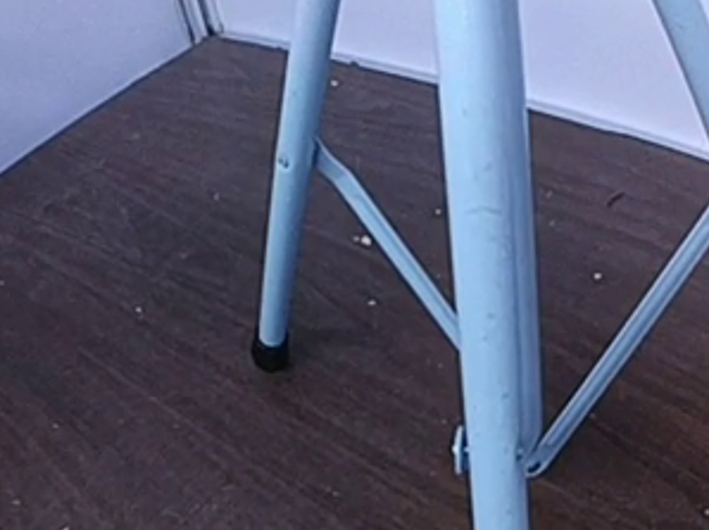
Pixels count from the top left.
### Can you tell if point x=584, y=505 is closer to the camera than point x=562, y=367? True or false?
True

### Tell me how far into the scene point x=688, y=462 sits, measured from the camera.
Somewhere near 324 millimetres.

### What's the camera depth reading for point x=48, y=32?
Roughly 706 millimetres.

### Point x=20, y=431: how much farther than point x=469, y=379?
Around 249 millimetres deeper.

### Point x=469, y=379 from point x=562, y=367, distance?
approx 224 millimetres

